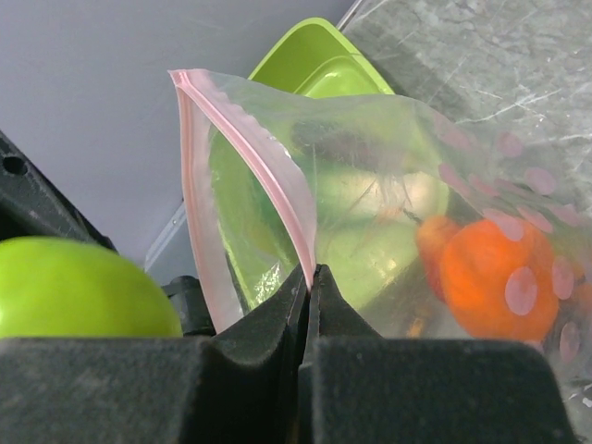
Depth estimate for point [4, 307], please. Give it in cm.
11.0 centimetres.

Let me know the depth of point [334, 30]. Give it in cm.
46.1 centimetres.

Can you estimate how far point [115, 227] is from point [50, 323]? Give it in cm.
70.1 centimetres.

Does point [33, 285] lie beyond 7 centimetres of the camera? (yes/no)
Yes.

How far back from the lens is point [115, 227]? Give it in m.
0.761 metres.

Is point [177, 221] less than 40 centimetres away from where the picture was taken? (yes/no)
No.

